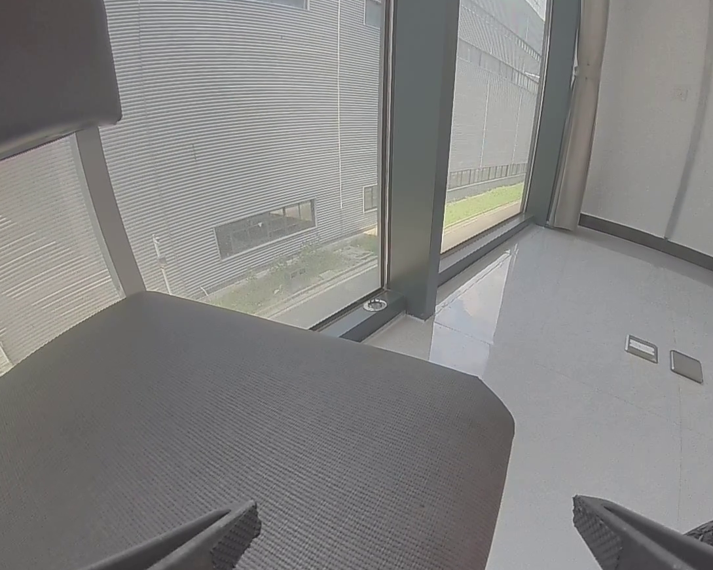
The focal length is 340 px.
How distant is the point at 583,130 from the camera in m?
1.669

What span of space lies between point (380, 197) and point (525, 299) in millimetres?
647

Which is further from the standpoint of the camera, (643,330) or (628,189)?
(628,189)

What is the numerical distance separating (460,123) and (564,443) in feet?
3.673

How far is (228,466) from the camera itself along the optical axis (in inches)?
5.66

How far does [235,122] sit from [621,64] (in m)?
2.308

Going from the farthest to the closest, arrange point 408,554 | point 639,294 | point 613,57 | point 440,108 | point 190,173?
point 613,57 > point 639,294 > point 440,108 > point 190,173 > point 408,554

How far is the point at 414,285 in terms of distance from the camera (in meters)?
1.017

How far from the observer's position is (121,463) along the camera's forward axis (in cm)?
14.4

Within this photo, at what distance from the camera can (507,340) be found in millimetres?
928

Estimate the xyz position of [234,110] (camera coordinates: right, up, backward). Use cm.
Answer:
(-23.2, 32.9, -60.1)

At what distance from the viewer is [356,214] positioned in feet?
3.072

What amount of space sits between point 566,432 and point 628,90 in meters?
2.189

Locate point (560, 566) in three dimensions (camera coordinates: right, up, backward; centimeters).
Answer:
(32.0, -44.9, -36.5)

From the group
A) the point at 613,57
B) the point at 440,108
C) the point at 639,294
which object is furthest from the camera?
the point at 613,57

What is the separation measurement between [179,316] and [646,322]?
1.407 metres

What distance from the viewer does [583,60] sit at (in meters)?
1.528

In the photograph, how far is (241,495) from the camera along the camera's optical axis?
0.422 ft

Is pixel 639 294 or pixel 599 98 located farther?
pixel 599 98

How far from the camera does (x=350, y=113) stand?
2.669 ft

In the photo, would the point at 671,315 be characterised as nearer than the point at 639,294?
Yes

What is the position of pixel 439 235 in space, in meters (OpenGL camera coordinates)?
(0.234, 0.144, -0.953)

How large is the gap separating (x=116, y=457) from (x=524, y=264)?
1562 mm
